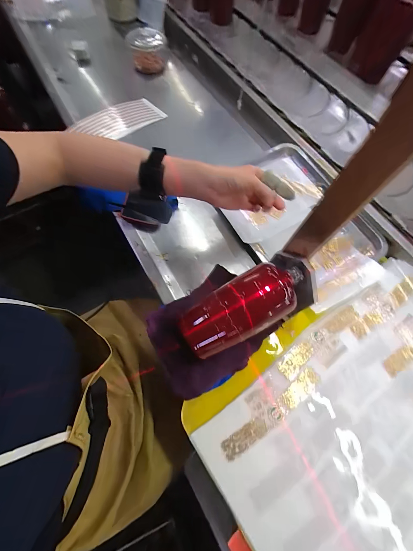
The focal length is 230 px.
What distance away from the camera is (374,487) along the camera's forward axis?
32.2 centimetres

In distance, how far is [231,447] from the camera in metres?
0.34

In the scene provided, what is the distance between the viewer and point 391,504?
1.046 feet

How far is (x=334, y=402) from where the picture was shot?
36.8 centimetres

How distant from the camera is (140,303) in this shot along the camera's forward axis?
556mm

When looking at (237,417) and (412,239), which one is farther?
(412,239)

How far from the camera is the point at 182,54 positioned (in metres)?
0.72

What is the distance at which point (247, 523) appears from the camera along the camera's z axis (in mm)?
303

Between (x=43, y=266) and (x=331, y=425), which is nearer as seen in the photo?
(x=331, y=425)

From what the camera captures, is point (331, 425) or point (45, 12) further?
point (45, 12)

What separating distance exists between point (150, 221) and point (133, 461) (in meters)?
0.43

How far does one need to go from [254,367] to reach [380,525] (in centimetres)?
24.9

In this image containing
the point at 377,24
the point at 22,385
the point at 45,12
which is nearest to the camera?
the point at 22,385

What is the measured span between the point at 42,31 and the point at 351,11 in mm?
982

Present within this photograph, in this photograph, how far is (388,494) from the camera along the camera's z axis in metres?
0.32

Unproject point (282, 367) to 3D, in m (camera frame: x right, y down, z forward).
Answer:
(0.127, 0.154, 0.388)

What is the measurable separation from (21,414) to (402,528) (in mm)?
490

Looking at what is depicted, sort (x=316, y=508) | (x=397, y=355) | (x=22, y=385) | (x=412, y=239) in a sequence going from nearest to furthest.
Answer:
(x=22, y=385), (x=316, y=508), (x=397, y=355), (x=412, y=239)

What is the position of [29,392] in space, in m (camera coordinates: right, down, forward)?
(-0.150, 0.099, 0.196)

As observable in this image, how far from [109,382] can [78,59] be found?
985mm

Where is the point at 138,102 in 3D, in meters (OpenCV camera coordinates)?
(-0.197, -0.500, 0.669)

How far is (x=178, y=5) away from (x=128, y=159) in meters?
0.91

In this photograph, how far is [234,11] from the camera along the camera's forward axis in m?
0.81
